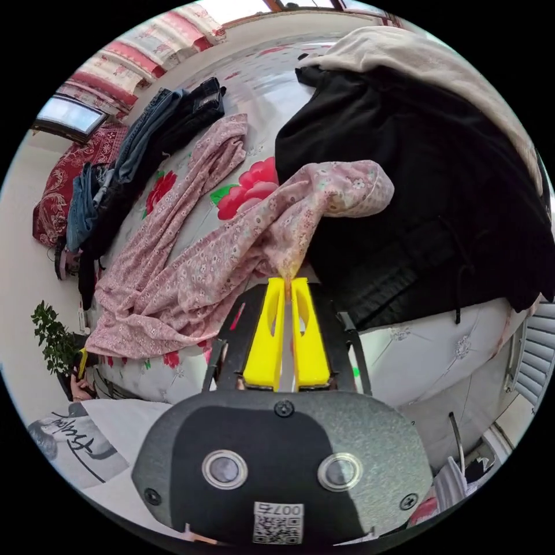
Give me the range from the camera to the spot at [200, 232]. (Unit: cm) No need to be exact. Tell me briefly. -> From the lens, the spot at [200, 232] is about 26 cm away.
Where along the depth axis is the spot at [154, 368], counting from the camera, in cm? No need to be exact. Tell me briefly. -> The spot at [154, 368] lies at roughly 30 cm from the camera.
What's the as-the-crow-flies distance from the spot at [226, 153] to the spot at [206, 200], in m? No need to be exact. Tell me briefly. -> Measured in 3D, the distance from the spot at [226, 153] to the spot at [206, 200] is 0.10 m.
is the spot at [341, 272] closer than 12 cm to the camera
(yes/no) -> no
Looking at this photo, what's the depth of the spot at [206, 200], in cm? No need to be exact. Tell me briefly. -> From where the picture was taken, the spot at [206, 200] is about 26 cm away.
